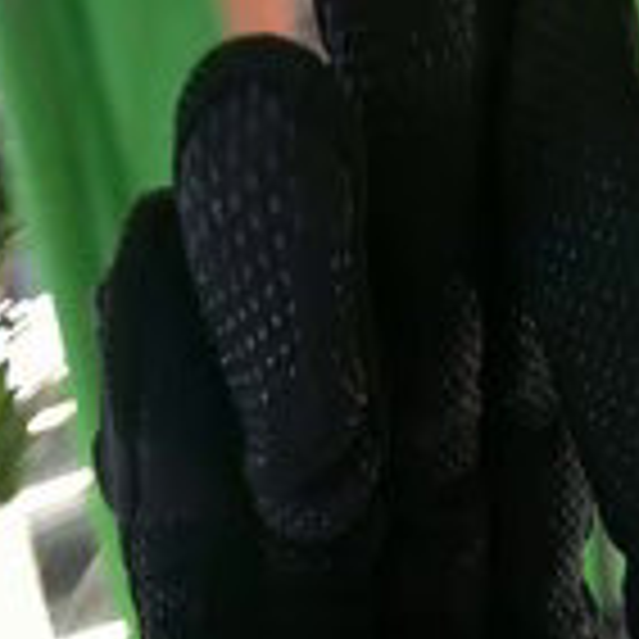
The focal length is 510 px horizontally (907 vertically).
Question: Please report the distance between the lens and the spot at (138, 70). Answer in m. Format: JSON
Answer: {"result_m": 1.37}

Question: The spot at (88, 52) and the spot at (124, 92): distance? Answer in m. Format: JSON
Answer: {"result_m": 0.11}

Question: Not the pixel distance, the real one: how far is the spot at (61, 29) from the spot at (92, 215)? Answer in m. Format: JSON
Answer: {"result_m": 0.26}

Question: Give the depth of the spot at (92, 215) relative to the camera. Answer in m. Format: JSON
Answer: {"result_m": 1.40}

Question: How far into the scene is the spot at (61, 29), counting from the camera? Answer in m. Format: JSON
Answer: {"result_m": 1.34}

